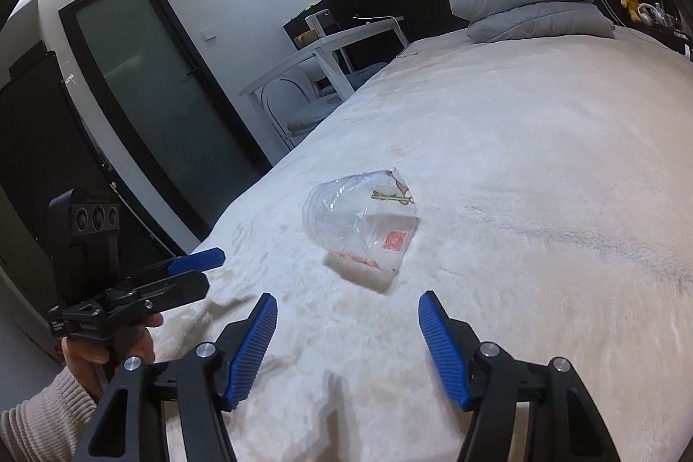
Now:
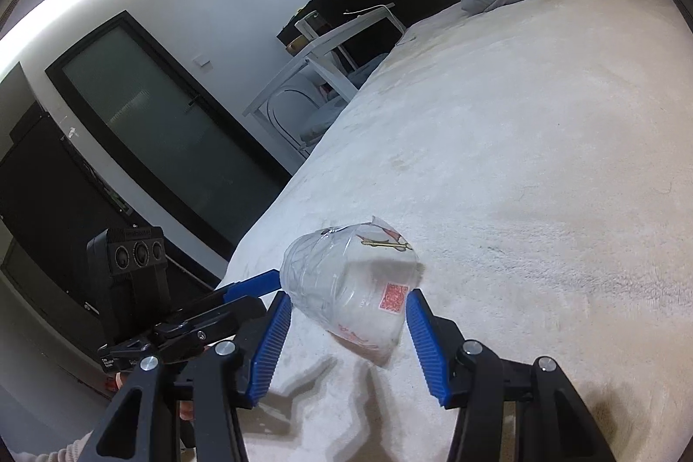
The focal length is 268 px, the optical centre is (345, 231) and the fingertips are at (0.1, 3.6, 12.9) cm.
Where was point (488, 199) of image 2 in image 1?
[473, 178]
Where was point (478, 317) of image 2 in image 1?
[464, 254]
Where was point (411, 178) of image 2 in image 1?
[408, 161]
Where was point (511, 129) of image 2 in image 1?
[494, 136]
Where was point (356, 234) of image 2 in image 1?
[371, 186]
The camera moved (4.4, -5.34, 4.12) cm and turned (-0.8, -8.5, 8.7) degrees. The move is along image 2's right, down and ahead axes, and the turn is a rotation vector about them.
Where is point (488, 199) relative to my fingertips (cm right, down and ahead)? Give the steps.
Match in image 1: (473, 178)
Lens distortion: too large to triangulate
Depth by eye ≈ 18.3 cm
Right of the camera ≈ 10.9 cm
Down from the camera ≈ -2.5 cm
From the fingertips = (right, down, depth) − fingertips = (10.9, -2.5, 18.3) − (0.1, 3.6, 12.9) = (10.8, -6.1, 5.4) cm
Between the fingers? no
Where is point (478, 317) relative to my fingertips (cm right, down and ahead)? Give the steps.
Match in image 1: (464, 254)
Lens distortion: too large to triangulate
Depth by eye ≈ 13.9 cm
Right of the camera ≈ 7.9 cm
Down from the camera ≈ 5.1 cm
From the fingertips = (right, down, depth) − fingertips = (7.9, 5.1, 13.9) − (0.1, 3.6, 12.9) = (7.8, 1.5, 1.0) cm
Between the fingers? no
